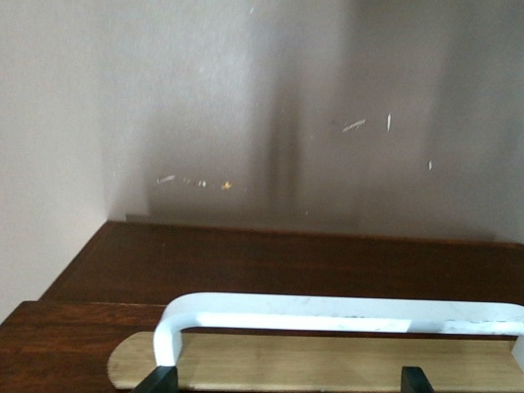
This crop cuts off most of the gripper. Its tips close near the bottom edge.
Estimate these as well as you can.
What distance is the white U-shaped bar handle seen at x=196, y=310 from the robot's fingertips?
That's about 5.1cm.

